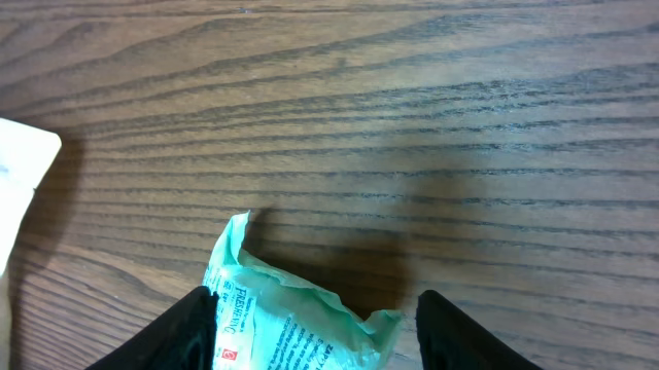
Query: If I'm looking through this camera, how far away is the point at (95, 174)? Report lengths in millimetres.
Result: 172 millimetres
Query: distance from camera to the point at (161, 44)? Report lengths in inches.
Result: 6.3 inches
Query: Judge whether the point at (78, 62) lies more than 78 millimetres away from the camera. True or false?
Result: true
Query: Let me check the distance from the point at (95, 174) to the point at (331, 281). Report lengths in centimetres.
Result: 13.6 centimetres
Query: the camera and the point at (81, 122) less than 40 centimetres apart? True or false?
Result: true
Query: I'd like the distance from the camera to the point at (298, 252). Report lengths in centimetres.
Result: 13.8 centimetres
